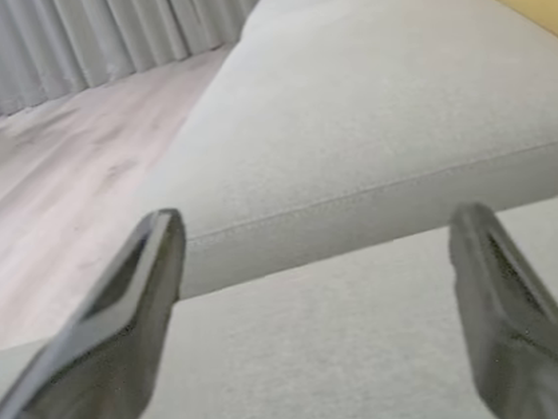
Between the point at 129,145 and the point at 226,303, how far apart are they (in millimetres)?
2021

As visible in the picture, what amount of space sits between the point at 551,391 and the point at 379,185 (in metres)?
0.524

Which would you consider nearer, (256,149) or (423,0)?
(256,149)

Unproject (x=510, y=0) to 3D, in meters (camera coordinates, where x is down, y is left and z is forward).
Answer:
(-0.369, -0.411, 1.135)

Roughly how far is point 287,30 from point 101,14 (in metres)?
2.579

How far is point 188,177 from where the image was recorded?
0.710 meters

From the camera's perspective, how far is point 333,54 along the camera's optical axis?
0.954m

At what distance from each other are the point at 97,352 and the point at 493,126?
1.851ft

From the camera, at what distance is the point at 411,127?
0.631 meters

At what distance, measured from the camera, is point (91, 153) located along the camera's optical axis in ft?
7.890

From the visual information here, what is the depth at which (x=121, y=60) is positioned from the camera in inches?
145.02

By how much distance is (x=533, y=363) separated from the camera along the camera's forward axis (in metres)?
0.080

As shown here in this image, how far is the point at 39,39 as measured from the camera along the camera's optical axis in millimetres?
3666

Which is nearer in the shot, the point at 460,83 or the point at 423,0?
the point at 460,83

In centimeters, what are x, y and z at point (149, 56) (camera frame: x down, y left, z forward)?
(-84.6, 71.5, 366.5)

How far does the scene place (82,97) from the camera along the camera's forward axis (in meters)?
3.546

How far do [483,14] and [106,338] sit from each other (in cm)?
97.1

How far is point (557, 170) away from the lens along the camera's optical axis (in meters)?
0.566

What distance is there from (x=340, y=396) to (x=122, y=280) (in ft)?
0.691

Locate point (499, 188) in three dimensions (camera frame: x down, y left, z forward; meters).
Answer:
(-0.019, -0.194, 0.571)
